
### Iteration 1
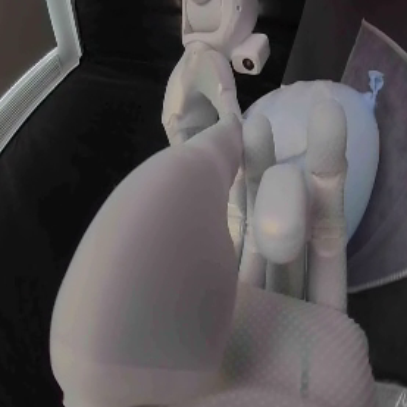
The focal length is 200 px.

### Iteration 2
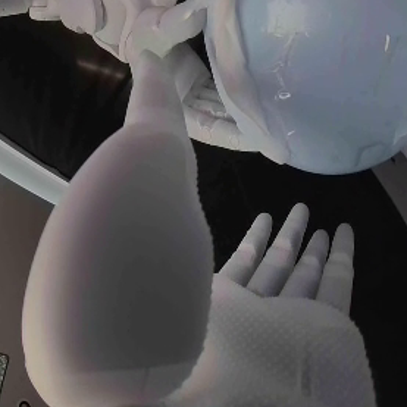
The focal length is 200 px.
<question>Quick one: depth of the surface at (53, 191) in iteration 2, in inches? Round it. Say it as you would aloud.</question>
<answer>Fifty-three inches.</answer>
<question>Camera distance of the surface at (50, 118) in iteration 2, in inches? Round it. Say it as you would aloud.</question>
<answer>Forty-two inches.</answer>
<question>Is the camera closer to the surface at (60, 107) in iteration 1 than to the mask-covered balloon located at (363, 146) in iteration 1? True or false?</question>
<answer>False.</answer>
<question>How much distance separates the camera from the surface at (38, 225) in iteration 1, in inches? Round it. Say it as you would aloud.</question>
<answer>Thirty-two inches.</answer>
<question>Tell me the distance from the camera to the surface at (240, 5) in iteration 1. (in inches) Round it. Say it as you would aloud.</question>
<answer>Eight inches.</answer>
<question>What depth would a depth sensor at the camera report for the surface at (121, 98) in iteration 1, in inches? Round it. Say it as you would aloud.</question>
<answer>Forty-six inches.</answer>
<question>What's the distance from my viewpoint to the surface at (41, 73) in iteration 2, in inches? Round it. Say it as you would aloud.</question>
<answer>Thirty-three inches.</answer>
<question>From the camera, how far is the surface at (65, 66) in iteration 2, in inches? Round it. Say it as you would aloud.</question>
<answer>Thirty-four inches.</answer>
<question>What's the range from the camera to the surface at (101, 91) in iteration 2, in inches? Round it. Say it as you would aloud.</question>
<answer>Forty inches.</answer>
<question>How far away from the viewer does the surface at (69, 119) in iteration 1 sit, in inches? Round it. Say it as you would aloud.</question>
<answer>Forty-three inches.</answer>
